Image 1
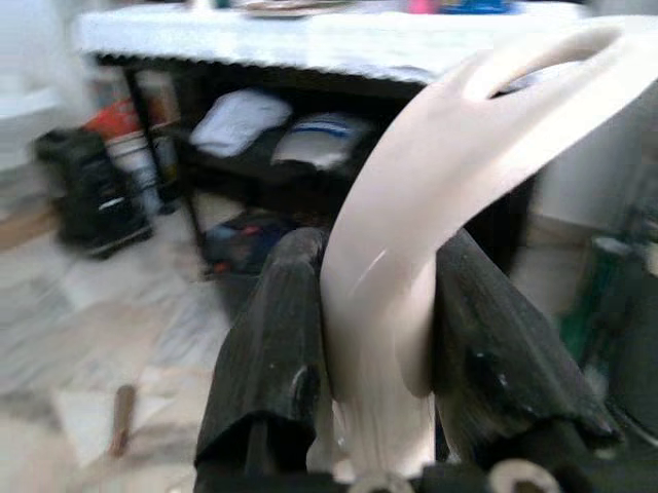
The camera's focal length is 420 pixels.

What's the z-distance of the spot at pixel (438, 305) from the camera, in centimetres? The depth of the spot at pixel (438, 305) is 7 centimetres.
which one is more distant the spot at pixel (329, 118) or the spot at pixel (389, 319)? In this photo, of the spot at pixel (329, 118) and the spot at pixel (389, 319), the more distant one is the spot at pixel (329, 118).
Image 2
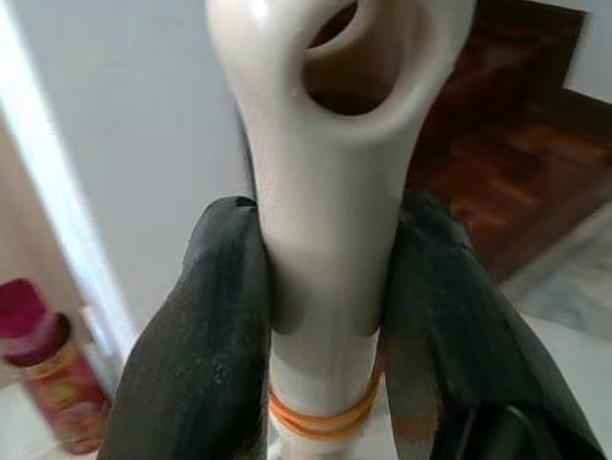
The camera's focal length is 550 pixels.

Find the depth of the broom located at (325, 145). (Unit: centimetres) The broom located at (325, 145) lies at roughly 6 centimetres from the camera.
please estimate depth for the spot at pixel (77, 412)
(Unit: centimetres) Judging by eye, the spot at pixel (77, 412) is 85 centimetres from the camera.
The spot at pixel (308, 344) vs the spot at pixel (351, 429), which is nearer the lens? When the spot at pixel (308, 344) and the spot at pixel (351, 429) are compared by distance to the camera, the closer is the spot at pixel (308, 344).
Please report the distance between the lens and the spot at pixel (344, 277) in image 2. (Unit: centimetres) Judging by eye, the spot at pixel (344, 277) in image 2 is 8 centimetres from the camera.
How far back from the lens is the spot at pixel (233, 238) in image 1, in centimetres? The camera's distance to the spot at pixel (233, 238) in image 1 comes out to 101 centimetres.
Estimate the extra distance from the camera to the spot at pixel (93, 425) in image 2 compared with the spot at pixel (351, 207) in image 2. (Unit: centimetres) Behind the spot at pixel (351, 207) in image 2, at a greater camera distance, sits the spot at pixel (93, 425) in image 2, by 82 centimetres.
